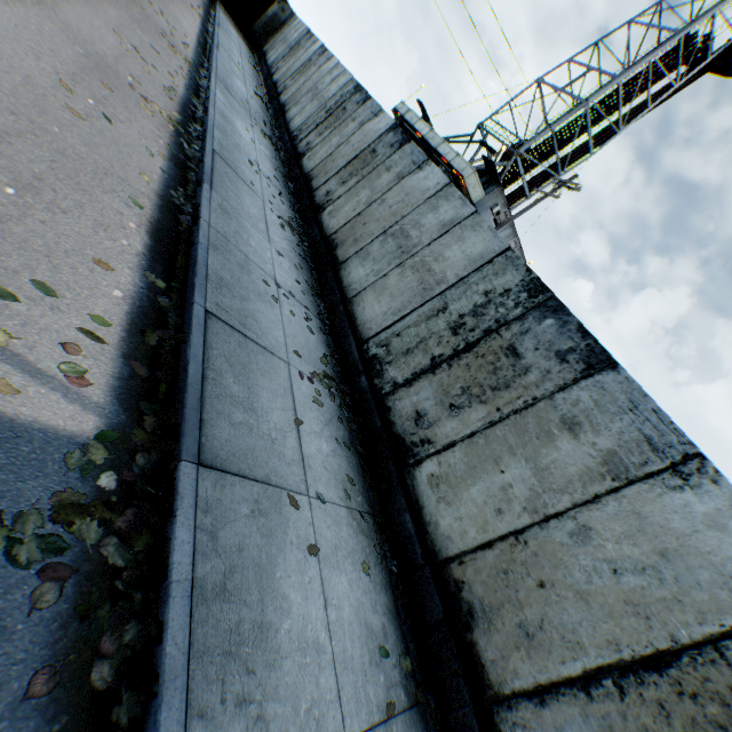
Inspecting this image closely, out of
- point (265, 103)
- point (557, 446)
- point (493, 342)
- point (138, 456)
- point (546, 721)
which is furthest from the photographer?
point (265, 103)

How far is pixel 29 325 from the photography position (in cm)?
250

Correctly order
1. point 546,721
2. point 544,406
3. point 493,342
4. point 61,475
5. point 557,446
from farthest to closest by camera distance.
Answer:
point 493,342 > point 544,406 > point 557,446 > point 546,721 > point 61,475

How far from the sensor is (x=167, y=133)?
6125 mm

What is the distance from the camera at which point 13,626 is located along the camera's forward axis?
5.60 feet

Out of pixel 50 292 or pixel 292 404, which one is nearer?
pixel 50 292

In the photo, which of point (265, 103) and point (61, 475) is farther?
point (265, 103)

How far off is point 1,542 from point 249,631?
152cm

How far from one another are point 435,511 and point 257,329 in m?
3.22

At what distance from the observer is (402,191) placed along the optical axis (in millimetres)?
8055

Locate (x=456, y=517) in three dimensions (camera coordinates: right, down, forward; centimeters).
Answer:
(109, 182, 439)

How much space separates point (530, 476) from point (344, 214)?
285 inches

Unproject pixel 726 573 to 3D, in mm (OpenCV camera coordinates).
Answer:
(3012, 1733, 3055)

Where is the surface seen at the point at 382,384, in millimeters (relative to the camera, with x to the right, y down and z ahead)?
(268, 305, 5910)

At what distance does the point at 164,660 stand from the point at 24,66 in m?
5.76

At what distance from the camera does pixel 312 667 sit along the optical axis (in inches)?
108

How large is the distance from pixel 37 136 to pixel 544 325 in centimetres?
596

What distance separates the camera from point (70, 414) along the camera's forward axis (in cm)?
242

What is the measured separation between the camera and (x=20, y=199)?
9.77 feet

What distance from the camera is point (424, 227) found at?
23.3 feet

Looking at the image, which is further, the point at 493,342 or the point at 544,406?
the point at 493,342

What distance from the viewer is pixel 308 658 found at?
9.00ft

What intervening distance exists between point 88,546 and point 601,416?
15.3 feet
